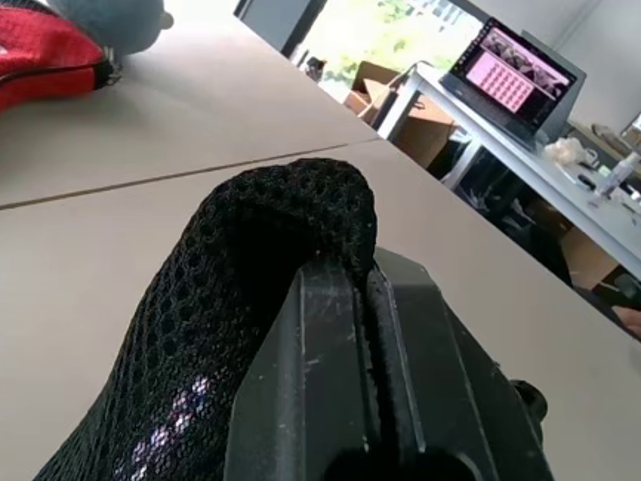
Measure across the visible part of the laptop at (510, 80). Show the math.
Actual size: about 20.0 cm
Edges: (467, 50), (553, 111)
Size in the image = sqrt((553 - 467)^2 + (111 - 50)^2) = 105 px
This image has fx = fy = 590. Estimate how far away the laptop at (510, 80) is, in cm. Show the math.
Distance = focal length * actual size / size in the image = 590 * 20.0 / 105 = 112.4 cm
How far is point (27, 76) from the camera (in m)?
0.29
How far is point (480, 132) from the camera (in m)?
1.05
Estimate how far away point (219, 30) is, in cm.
58.9
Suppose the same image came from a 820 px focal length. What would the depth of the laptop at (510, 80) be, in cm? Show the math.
Distance = focal length * actual size / size in the image = 820 * 20.0 / 105 = 156.2 cm
